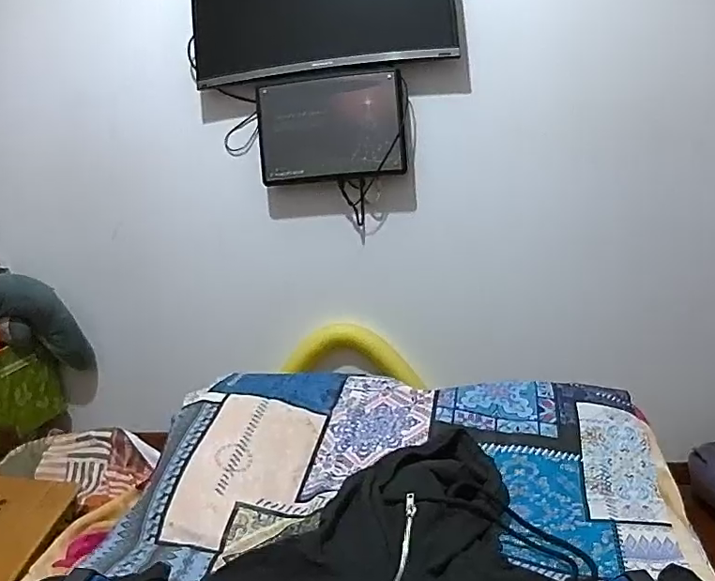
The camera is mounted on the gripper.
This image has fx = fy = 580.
viewer distance to the spot at [477, 98] = 1.51 meters
camera-to-spot at [558, 177] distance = 1.52 meters
measured depth of the spot at [50, 162] = 1.72 meters
the spot at [352, 330] z distance from camera = 1.67 meters
lens-to-spot at [152, 170] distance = 1.68 meters
the spot at [102, 219] camera range = 1.73 meters
the spot at [152, 258] z-depth = 1.74 meters
